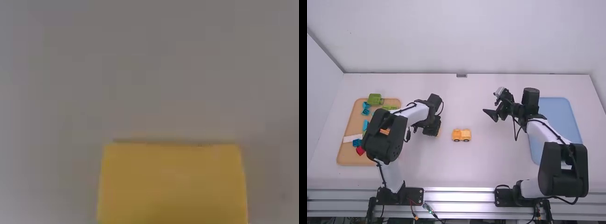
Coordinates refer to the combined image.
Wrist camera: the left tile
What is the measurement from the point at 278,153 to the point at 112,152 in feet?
0.14

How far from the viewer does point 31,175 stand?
100 mm

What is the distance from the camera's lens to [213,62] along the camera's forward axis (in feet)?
0.27

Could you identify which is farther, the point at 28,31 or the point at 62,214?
the point at 62,214

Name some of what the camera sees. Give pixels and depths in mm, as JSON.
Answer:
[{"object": "yellow studded block", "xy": [172, 199], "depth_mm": 76}]

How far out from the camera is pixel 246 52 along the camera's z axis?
7.9 cm

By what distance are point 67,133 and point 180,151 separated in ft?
0.10

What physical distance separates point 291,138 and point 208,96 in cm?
2.5

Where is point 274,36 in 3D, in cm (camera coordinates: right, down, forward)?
(2.6, -1.6, 7.5)

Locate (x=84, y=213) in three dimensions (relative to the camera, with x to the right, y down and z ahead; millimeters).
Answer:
(-19, 29, 105)

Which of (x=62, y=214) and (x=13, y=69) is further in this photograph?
(x=62, y=214)

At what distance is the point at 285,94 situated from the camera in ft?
0.27

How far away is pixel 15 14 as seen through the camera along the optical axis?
3.10 inches

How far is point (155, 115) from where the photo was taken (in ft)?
0.29

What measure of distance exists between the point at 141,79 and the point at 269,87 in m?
0.03

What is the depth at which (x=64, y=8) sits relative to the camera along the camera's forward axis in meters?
0.08

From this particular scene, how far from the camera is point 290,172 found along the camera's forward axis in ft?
0.31
